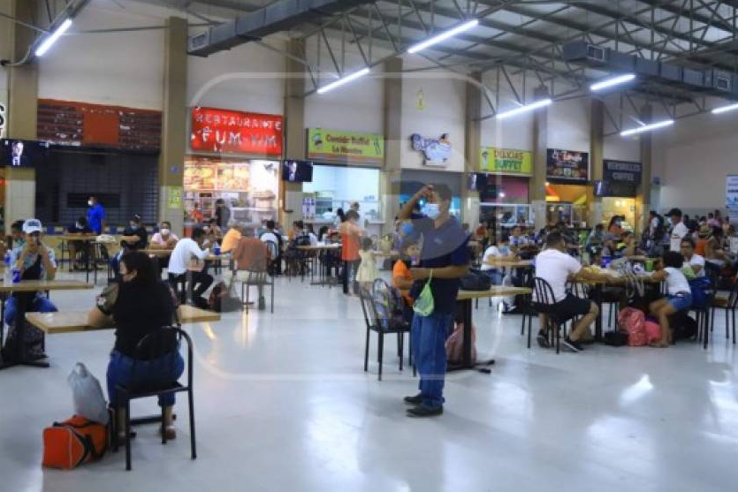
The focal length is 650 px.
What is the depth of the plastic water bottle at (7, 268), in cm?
635.2
